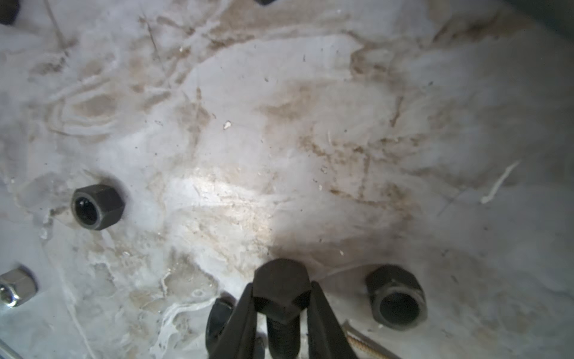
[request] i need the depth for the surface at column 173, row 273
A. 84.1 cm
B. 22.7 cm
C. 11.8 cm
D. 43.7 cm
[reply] C. 11.8 cm
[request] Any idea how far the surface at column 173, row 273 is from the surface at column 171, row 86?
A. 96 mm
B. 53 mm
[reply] A. 96 mm
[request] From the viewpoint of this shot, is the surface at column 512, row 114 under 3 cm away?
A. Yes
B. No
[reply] B. No
